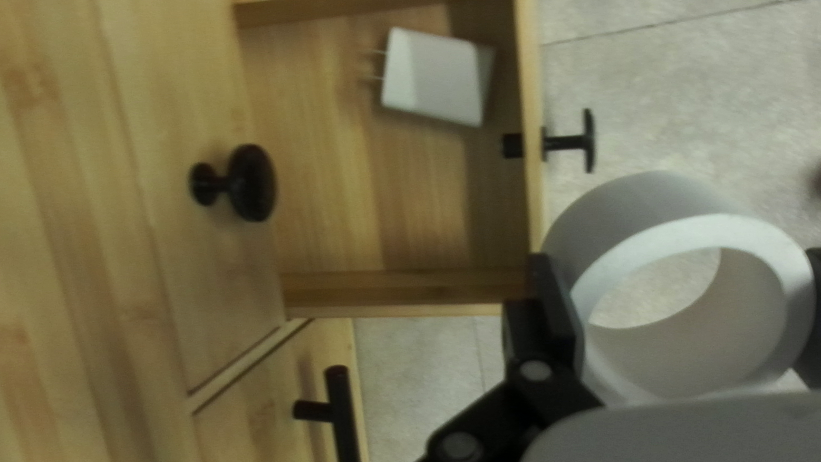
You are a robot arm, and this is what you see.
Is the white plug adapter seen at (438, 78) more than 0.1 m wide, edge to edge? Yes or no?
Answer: no
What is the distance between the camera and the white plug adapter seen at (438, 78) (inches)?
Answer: 11.0 in
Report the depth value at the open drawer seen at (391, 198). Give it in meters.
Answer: 0.324 m
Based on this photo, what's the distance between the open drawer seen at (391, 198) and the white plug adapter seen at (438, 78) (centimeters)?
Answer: 7.5 cm
